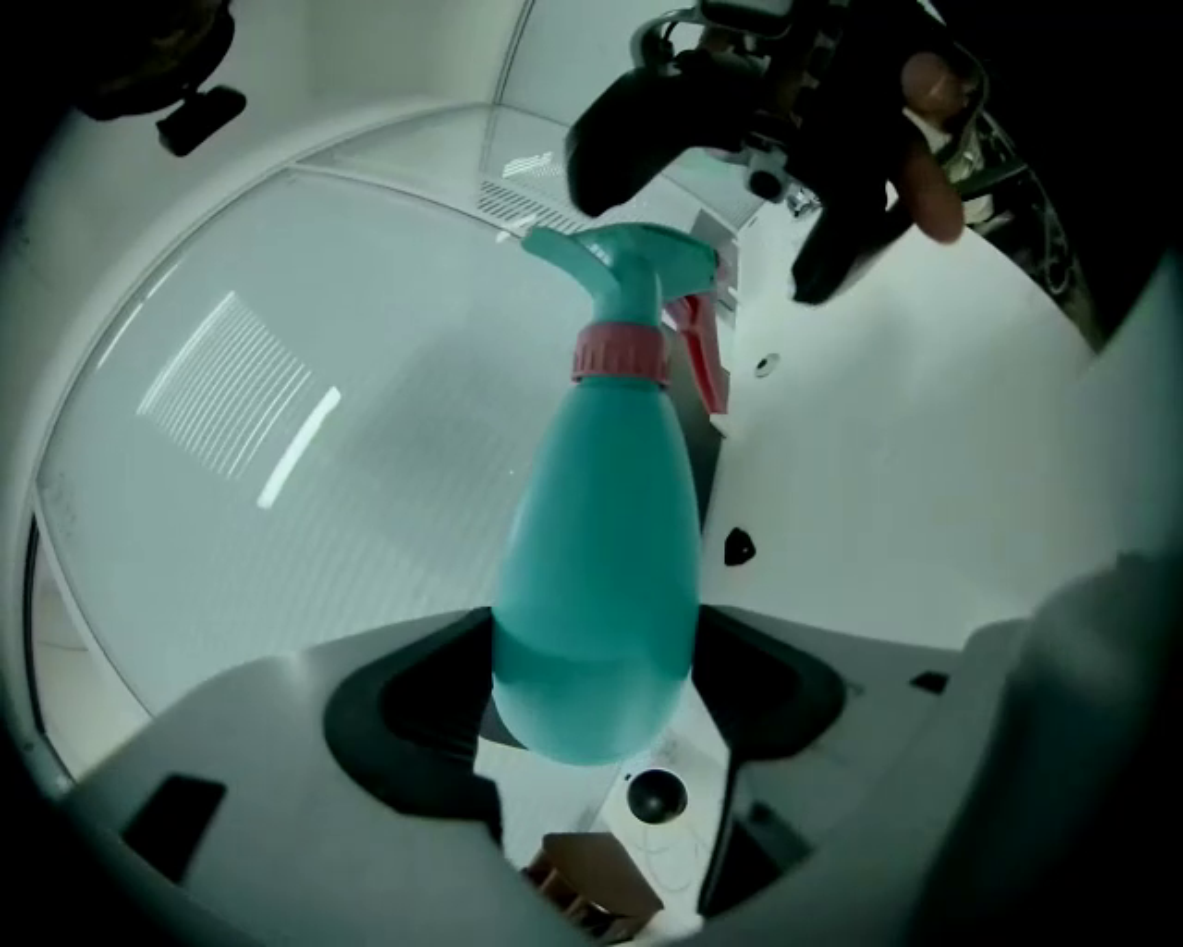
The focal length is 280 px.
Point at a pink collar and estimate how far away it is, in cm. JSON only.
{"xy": [621, 352], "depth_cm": 7.2}
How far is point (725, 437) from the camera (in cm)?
56.4
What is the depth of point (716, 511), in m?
0.490
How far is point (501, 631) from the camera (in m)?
0.072
